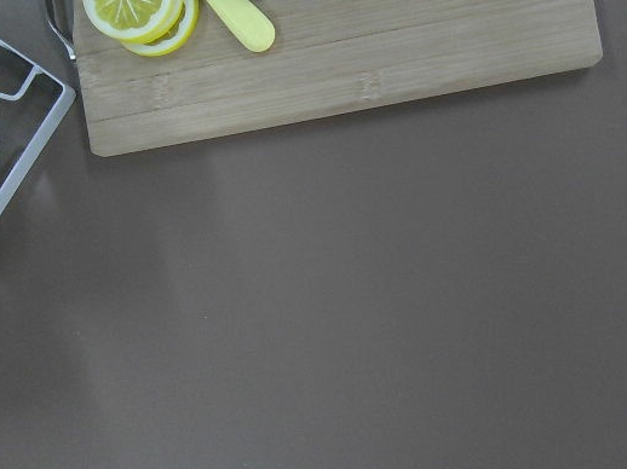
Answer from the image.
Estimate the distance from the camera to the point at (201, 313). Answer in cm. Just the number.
38.1
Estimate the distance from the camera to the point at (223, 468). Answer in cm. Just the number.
37.6
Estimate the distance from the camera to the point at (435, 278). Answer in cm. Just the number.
36.5
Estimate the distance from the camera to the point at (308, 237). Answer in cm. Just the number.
37.5
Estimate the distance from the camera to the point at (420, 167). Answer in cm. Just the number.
36.9
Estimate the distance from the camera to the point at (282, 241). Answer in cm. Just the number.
37.7
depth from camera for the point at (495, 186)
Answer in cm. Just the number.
36.3
